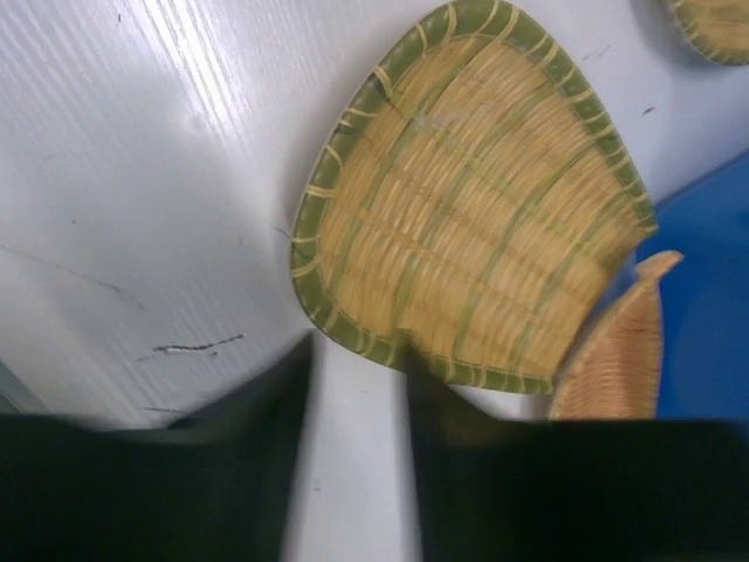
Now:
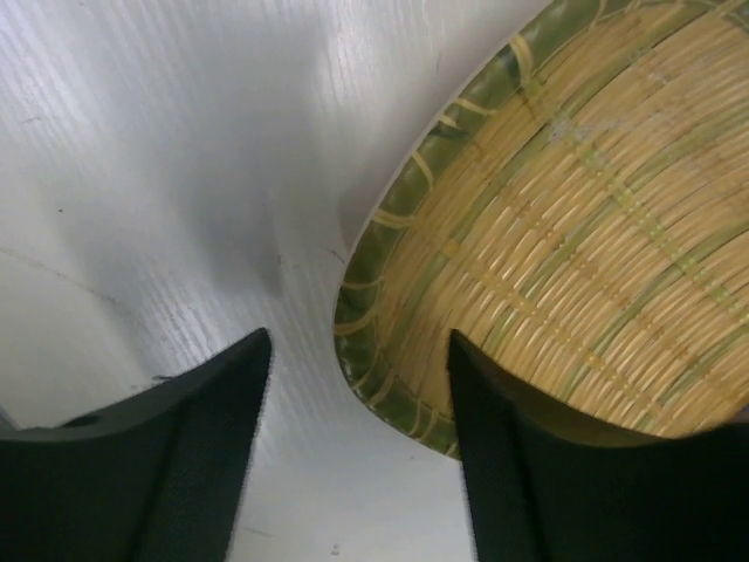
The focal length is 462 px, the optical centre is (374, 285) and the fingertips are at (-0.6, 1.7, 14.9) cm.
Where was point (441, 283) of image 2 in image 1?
[361, 239]
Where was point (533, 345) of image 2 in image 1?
[436, 281]
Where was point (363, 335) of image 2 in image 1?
[311, 277]
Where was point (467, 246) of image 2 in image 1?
[374, 211]
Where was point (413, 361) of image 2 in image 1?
[350, 297]
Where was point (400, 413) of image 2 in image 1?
[347, 336]
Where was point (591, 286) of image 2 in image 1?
[469, 232]
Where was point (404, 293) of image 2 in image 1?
[336, 247]
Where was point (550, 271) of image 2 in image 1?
[437, 224]
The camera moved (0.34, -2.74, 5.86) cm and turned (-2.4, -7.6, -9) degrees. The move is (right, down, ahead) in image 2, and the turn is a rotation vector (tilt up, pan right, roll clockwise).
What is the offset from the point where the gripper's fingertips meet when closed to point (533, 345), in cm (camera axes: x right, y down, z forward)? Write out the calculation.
Same point in image 1: (436, 281)
Lens distortion: small
Without the rotation = (436, 281) rotated by (2.4, 7.6, 9) degrees = (501, 276)
Disparity in y = 276 - 345 = -69 px
Pixels from centre = 276 - 285 = -9 px
Depth = (focal length * move down - pixels from centre * move ahead) / disparity = (462 * (-2.74) - (-9) * 5.86) / (-69) = (-1265.88 - (-52.74)) / (-69) = -1213.14 / (-69) = 17.6 cm
Right of the camera = (x - centre x) * depth / focal length = (533 - 374) * 17.6 / 462 = 6.1 cm
Down from the camera = (y - centre y) * depth / focal length = (345 - 285) * 17.6 / 462 = 2.3 cm
From the fingertips = (right, down, depth) - fingertips = (6.1, 2.3, 17.6) - (-0.6, 1.7, 14.9) = (6.7, 0.6, 2.7) cm
Between the fingers? no
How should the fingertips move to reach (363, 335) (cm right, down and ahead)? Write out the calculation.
Same point in image 1: (311, 277)
Lens distortion: small
Without the rotation = (311, 277) rotated by (2.4, 7.6, 9) degrees = (376, 253)
Disparity in y = 253 - 335 = -82 px
Pixels from centre = 253 - 285 = -32 px
Depth = (focal length * move down - pixels from centre * move ahead) / disparity = (462 * (-2.74) - (-32) * 5.86) / (-82) = (-1265.88 - (-187.52)) / (-82) = -1078.36 / (-82) = 13.2 cm
Right of the camera = (x - centre x) * depth / focal length = (363 - 374) * 13.2 / 462 = -0.3 cm
Down from the camera = (y - centre y) * depth / focal length = (335 - 285) * 13.2 / 462 = 1.4 cm
From the fingertips = (right, down, depth) - fingertips = (-0.3, 1.4, 13.2) - (-0.6, 1.7, 14.9) = (0.3, -0.3, -1.7) cm
Between the fingers? maybe
